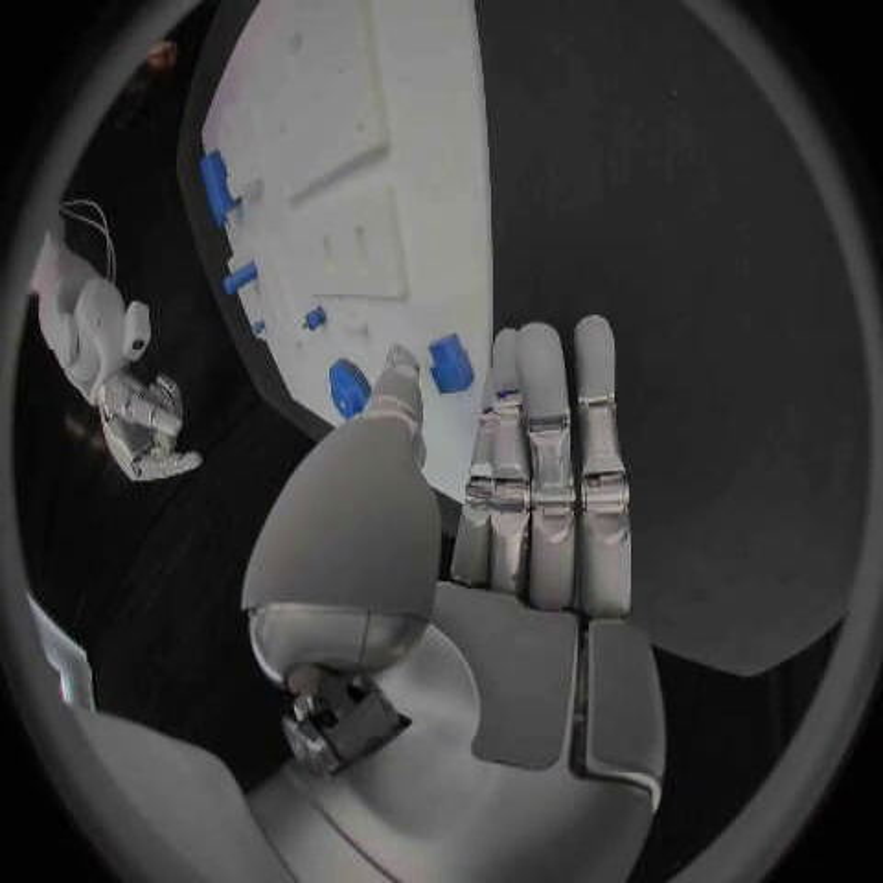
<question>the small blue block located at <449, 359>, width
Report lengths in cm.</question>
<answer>2.3</answer>
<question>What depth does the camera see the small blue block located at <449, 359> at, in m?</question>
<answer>0.141</answer>
